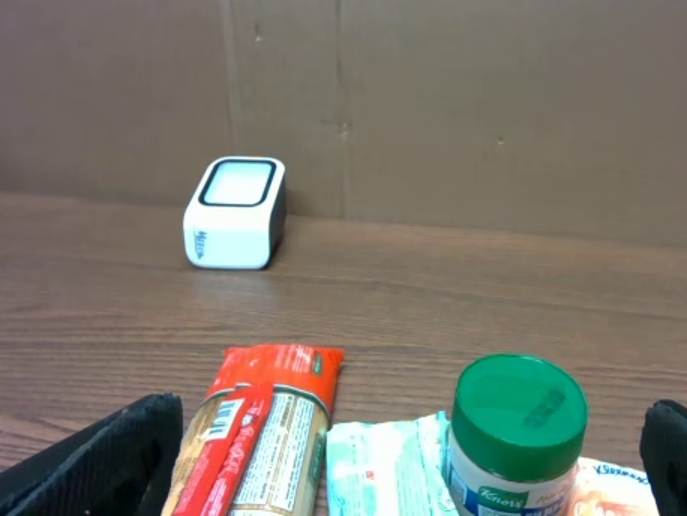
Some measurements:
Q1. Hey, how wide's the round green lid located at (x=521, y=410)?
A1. 0.061 metres

